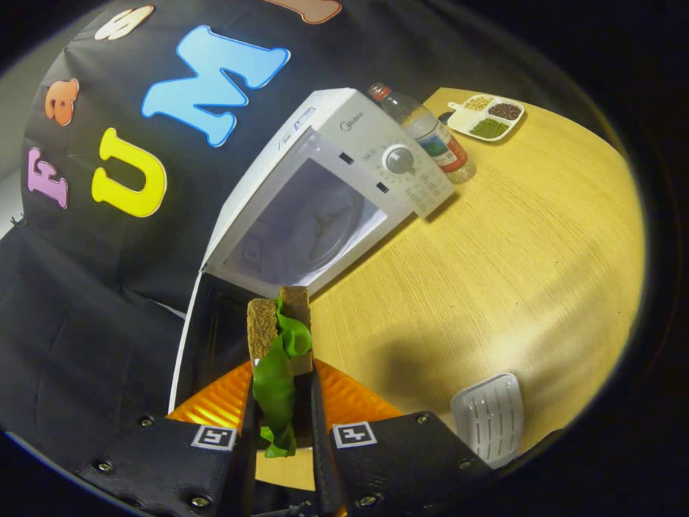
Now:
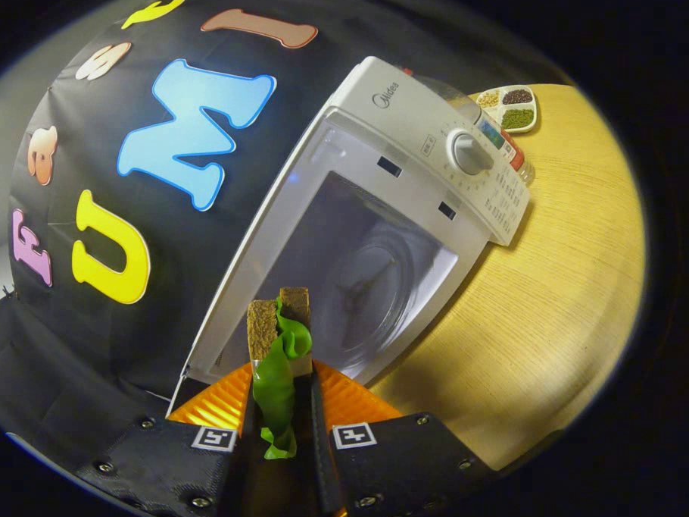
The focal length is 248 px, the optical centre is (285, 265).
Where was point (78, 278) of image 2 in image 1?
[96, 198]
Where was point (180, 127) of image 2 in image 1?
[201, 83]
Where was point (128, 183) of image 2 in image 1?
[151, 123]
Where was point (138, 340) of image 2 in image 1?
[147, 250]
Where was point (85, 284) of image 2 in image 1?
[103, 203]
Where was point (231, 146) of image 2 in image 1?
[244, 101]
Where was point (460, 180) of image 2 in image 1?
[387, 176]
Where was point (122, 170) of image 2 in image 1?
[146, 113]
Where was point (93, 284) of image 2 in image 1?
[111, 202]
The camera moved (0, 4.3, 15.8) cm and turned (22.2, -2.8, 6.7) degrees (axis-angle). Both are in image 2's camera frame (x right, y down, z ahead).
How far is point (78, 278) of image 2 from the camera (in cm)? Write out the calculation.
In image 1: (96, 198)
Lens distortion: too large to triangulate
Estimated depth ≈ 59.5 cm
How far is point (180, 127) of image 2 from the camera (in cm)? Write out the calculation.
In image 1: (201, 83)
Lens distortion: too large to triangulate
Estimated depth ≈ 42.1 cm
